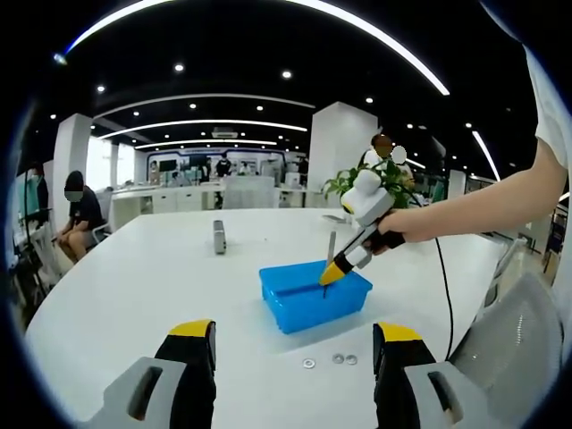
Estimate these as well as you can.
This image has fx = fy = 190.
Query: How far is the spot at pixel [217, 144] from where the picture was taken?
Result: Maybe 4538 mm.
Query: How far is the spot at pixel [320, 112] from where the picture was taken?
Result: Maybe 3188 mm.
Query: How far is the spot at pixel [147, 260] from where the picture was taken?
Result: Maybe 392 mm.
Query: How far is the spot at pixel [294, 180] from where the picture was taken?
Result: Maybe 3356 mm.
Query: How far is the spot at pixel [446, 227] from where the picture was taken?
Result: Maybe 214 mm.
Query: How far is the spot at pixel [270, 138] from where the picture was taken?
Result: Maybe 4732 mm.
